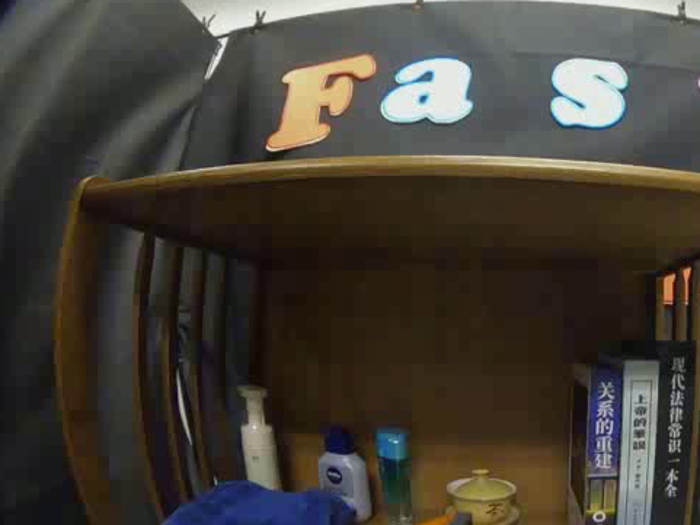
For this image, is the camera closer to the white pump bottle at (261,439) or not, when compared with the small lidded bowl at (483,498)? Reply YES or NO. NO
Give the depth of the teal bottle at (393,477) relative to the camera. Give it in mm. about 520 millimetres
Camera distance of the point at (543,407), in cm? about 54 centimetres
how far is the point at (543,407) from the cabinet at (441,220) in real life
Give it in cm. about 33 centimetres
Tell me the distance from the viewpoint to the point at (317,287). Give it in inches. about 27 inches
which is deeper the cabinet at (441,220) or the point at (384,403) the point at (384,403)
